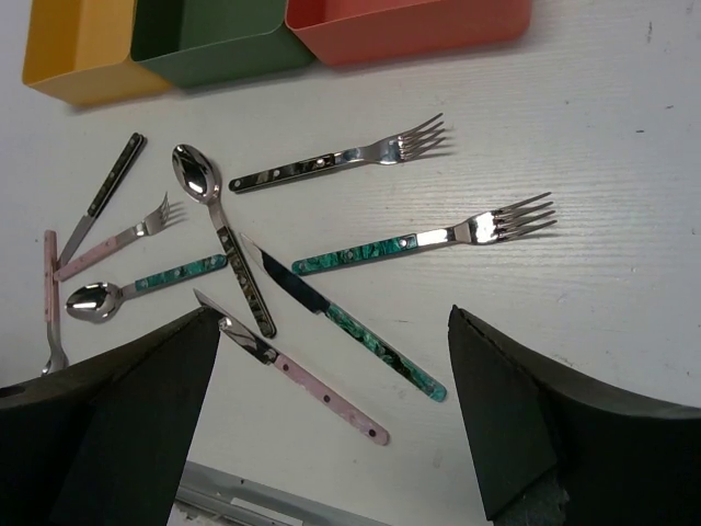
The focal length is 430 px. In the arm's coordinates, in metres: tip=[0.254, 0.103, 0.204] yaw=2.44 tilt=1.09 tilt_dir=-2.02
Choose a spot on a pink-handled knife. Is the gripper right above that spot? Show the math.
Pink-handled knife: at (318, 390)
Where the gripper would land: (450, 326)
Error right in the image ~ -0.112 m
Error up in the image ~ -0.055 m
Image right, in the arm's axes = (cos(yaw), sin(yaw)) = (cos(2.44), sin(2.44)) = (-0.764, 0.645)
Image up, in the arm's axes = (-sin(yaw), cos(yaw)) = (-0.645, -0.764)
Move = error right * image right + error up * image up = -0.112 * (-0.764, 0.645) + (-0.055) * (-0.645, -0.764) = (0.121, -0.030) m
Goal = tip + move = (0.254, 0.103) + (0.121, -0.030) = (0.375, 0.073) m
Length of the move = sqrt(0.121**2 + (-0.030)**2) = 0.125 m
Lined up (within 0.02 m)? 0.125 >= 0.02, so no
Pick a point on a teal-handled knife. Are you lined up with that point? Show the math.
Teal-handled knife: at (360, 328)
Where the gripper would land: (450, 326)
Error right in the image ~ -0.071 m
Error up in the image ~ -0.003 m
Image right, in the arm's axes = (cos(yaw), sin(yaw)) = (cos(2.44), sin(2.44)) = (-0.764, 0.645)
Image up, in the arm's axes = (-sin(yaw), cos(yaw)) = (-0.645, -0.764)
Move = error right * image right + error up * image up = -0.071 * (-0.764, 0.645) + (-0.003) * (-0.645, -0.764) = (0.056, -0.044) m
Goal = tip + move = (0.254, 0.103) + (0.056, -0.044) = (0.310, 0.059) m
Length of the move = sqrt(0.056**2 + (-0.044)**2) = 0.071 m
Lined up (within 0.02 m)? 0.071 >= 0.02, so no
